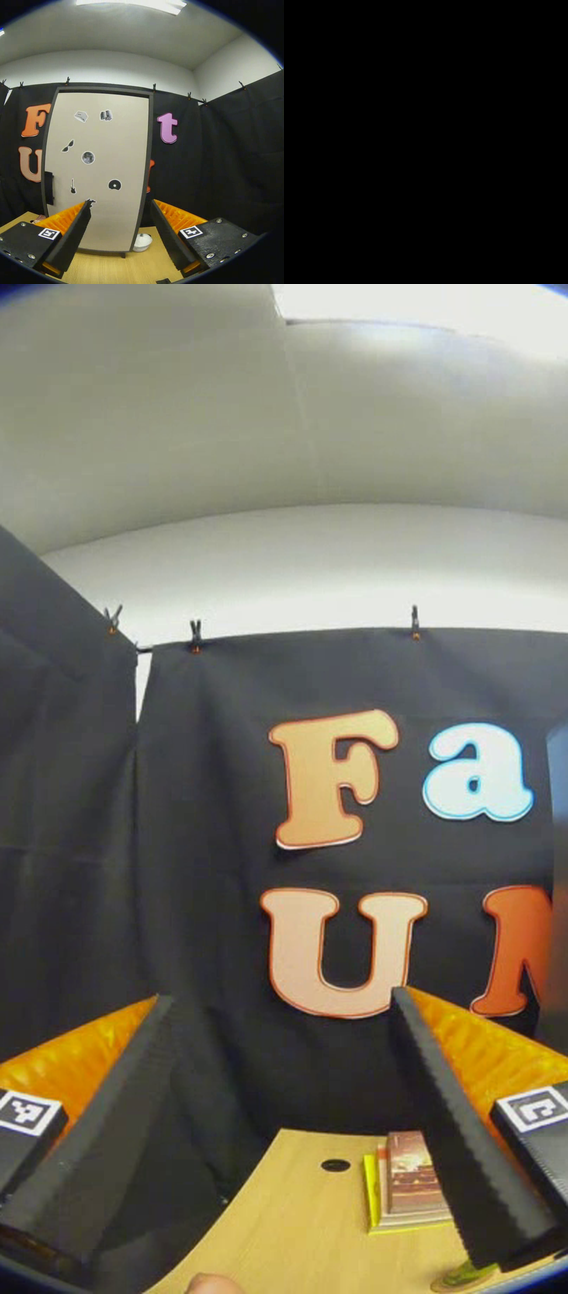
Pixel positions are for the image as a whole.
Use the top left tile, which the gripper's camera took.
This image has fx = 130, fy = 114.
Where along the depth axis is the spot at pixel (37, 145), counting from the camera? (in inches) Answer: 27.3in
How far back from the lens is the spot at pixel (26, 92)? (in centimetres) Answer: 66.9cm
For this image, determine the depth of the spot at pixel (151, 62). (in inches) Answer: 54.7in
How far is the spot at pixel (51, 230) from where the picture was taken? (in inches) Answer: 2.0in
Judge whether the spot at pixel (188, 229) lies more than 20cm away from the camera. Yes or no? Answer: No
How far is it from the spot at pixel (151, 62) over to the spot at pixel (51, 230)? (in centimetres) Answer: 186.3cm
